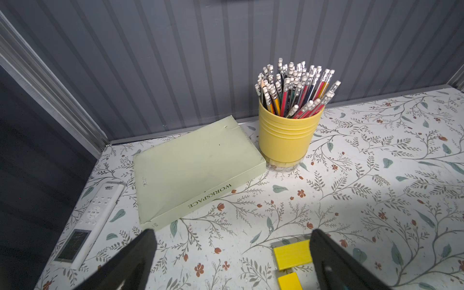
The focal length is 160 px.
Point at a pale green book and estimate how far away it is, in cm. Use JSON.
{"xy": [195, 171], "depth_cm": 35.5}
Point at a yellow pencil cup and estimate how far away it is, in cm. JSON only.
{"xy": [286, 140], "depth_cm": 29.6}
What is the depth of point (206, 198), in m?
0.336
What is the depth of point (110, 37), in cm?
35.2
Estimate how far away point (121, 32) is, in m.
0.348
